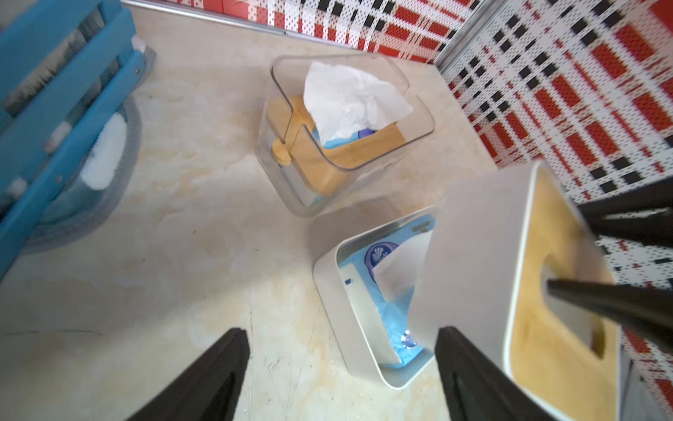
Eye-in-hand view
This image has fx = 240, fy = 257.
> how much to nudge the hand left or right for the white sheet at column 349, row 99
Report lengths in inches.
right: 0.4 in
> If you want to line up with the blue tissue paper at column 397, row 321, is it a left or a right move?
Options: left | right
right
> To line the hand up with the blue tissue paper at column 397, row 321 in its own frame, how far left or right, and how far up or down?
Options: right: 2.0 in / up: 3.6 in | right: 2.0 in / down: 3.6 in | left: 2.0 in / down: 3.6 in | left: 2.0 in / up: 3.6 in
right: 2.0 in / down: 3.6 in
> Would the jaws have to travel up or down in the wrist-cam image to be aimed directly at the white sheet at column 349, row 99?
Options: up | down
up
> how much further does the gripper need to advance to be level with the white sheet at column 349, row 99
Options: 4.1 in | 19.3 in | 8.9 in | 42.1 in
8.9 in
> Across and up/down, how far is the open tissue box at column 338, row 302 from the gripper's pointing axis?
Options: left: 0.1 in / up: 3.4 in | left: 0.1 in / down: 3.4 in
left: 0.1 in / down: 3.4 in
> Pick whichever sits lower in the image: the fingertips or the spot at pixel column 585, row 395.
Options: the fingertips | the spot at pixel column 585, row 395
the spot at pixel column 585, row 395
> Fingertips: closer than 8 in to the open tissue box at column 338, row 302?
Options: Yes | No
Yes
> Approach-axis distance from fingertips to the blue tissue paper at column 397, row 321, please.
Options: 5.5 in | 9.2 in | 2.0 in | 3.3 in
3.3 in
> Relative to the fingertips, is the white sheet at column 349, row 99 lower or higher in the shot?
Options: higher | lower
higher
